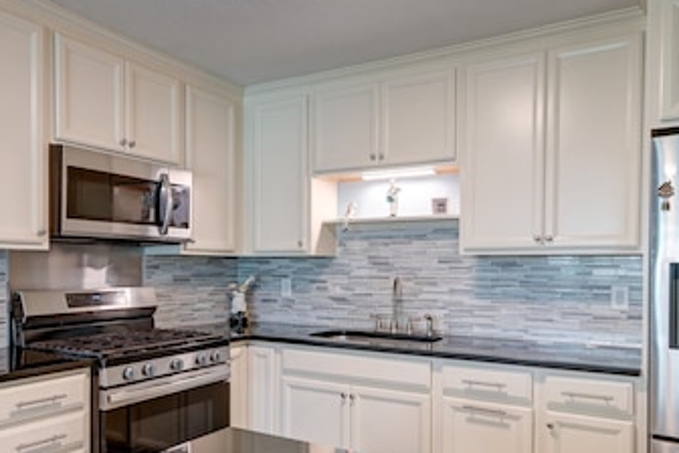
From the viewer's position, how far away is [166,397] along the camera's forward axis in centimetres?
269

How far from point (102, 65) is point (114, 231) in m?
0.78

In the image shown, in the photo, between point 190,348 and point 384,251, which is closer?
point 190,348

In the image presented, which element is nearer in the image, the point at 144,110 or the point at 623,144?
the point at 623,144

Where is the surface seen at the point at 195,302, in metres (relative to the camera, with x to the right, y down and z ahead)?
(-0.91, 0.48, 3.77)

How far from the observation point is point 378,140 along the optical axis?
3.28 metres

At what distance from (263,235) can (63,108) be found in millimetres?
1377

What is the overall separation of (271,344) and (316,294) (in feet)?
2.10

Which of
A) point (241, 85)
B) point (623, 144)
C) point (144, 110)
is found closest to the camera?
point (623, 144)

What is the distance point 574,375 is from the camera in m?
2.44

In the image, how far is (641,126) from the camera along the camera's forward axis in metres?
2.58

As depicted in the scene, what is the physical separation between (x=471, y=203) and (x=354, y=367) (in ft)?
3.29

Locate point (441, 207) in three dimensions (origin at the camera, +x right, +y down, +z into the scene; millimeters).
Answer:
(565, -100, 3321)

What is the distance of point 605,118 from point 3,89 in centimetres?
253

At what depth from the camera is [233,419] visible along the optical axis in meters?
3.16

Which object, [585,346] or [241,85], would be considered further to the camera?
[241,85]

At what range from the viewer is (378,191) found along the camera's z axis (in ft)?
11.7

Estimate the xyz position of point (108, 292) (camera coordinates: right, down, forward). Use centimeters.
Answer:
(-123, 35, 318)

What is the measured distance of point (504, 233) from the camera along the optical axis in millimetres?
2886

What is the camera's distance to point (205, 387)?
9.71ft

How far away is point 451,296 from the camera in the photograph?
3.32 meters

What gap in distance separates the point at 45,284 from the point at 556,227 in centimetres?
245

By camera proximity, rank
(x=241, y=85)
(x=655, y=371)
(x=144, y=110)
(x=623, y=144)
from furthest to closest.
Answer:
(x=241, y=85) > (x=144, y=110) > (x=623, y=144) > (x=655, y=371)
